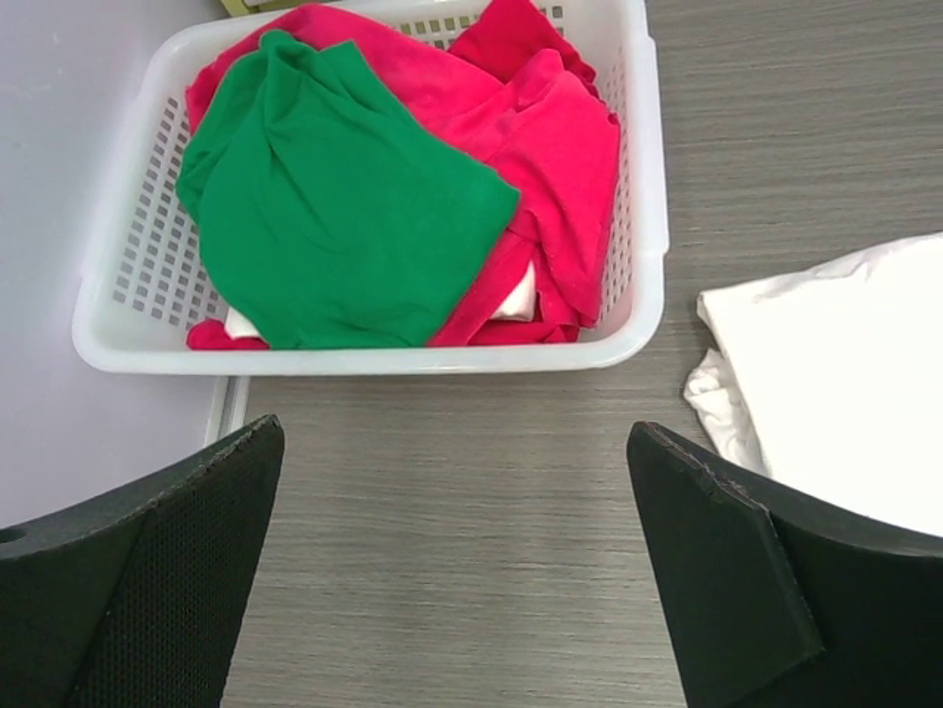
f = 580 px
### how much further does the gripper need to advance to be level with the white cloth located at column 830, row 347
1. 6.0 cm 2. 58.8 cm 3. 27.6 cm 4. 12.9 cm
4.

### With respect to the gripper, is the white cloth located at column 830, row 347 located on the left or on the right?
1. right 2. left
1.

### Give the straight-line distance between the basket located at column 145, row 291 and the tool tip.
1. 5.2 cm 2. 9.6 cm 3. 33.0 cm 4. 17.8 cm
3.

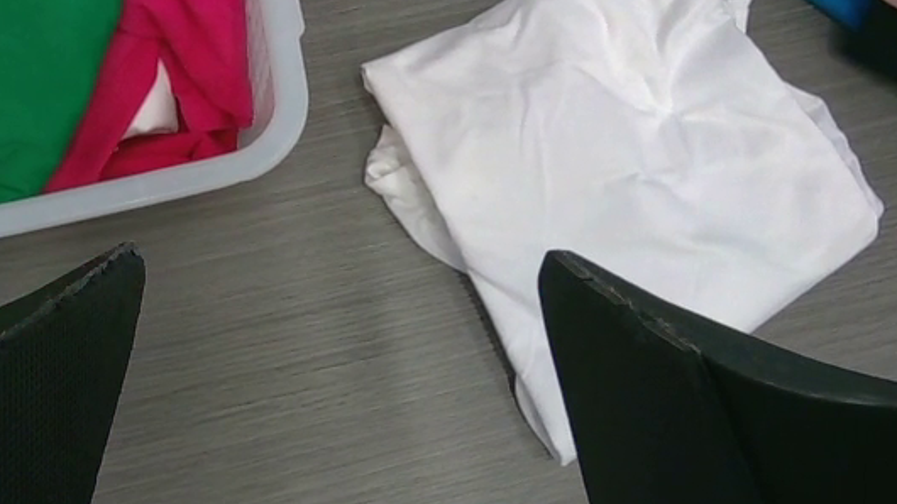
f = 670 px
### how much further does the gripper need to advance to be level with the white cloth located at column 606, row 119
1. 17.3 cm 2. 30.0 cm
1.

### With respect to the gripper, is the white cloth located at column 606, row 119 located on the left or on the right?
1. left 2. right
2.

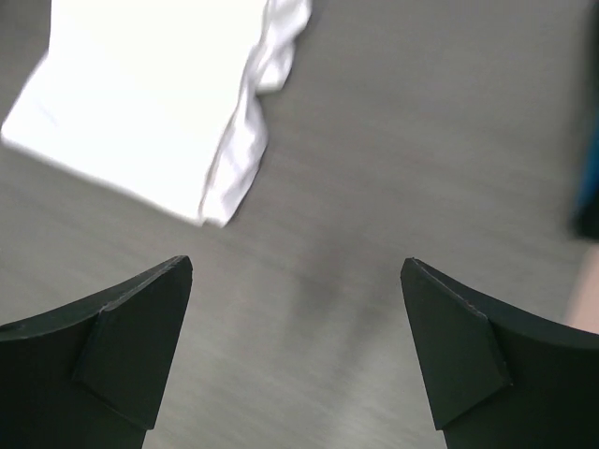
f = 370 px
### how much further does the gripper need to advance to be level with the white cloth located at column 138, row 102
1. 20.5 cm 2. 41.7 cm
1.

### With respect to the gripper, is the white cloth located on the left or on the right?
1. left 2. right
1.

